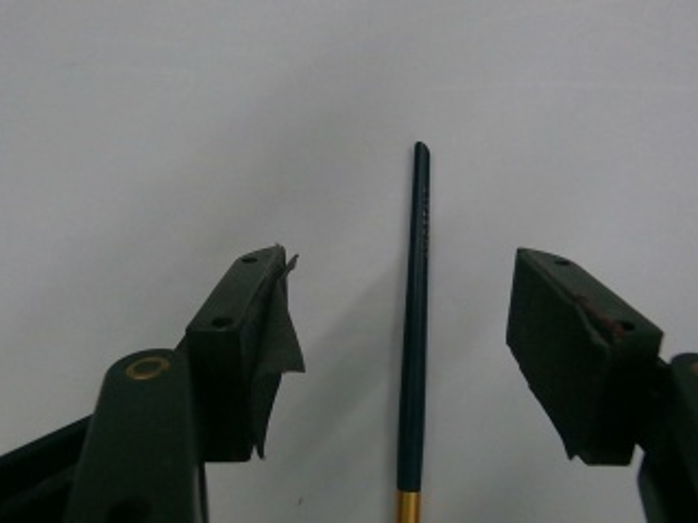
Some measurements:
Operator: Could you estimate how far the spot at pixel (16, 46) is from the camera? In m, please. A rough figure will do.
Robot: 0.17 m.
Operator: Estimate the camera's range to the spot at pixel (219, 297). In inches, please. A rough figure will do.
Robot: I'd say 3 in.
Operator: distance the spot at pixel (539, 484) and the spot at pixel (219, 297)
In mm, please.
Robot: About 125 mm apart.
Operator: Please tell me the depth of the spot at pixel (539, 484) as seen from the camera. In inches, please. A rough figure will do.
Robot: I'd say 6 in.
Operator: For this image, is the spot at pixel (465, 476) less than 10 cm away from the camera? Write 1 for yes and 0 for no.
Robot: 0
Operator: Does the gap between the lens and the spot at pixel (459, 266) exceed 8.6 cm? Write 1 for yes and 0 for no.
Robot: 1
